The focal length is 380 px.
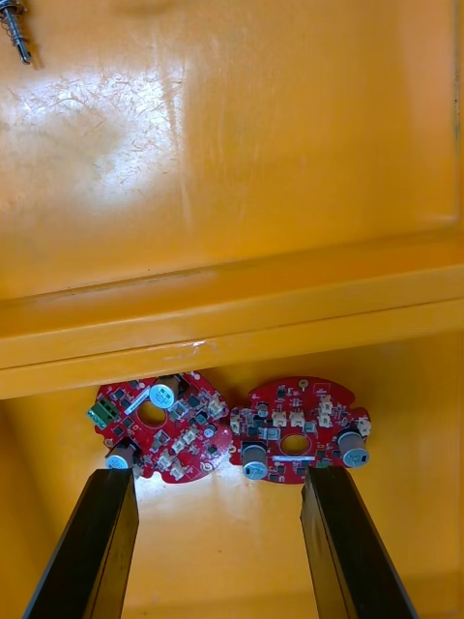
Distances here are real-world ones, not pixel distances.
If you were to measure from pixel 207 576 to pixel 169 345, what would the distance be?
23.3 centimetres

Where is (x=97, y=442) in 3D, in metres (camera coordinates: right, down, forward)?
(-0.087, 0.098, 0.261)

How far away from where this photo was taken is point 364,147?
0.207m

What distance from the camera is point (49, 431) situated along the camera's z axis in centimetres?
26.1

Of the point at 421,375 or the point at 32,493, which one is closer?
the point at 421,375

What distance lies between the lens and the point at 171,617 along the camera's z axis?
0.998 ft

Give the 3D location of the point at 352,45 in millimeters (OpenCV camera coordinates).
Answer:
(67, -131, 193)

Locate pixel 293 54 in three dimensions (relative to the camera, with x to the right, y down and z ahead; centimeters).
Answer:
(3.6, -12.7, 19.5)

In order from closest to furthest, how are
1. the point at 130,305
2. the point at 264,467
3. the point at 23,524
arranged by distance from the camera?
1. the point at 130,305
2. the point at 264,467
3. the point at 23,524

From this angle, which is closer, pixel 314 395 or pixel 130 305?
pixel 130 305

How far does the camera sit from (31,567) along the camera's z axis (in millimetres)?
266

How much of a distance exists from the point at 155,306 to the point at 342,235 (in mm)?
116

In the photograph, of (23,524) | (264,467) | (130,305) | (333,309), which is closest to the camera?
(333,309)

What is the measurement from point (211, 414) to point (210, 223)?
11.5 cm

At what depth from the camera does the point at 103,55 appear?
0.641 feet

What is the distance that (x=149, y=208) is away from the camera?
0.217 m

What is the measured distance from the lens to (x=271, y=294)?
0.544 feet

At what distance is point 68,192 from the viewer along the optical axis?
0.215m

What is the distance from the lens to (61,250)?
8.84 inches

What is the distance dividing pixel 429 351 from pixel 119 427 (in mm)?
206

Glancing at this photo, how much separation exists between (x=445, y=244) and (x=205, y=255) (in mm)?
128

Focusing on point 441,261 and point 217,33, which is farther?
point 217,33

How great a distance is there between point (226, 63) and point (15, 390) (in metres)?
0.194
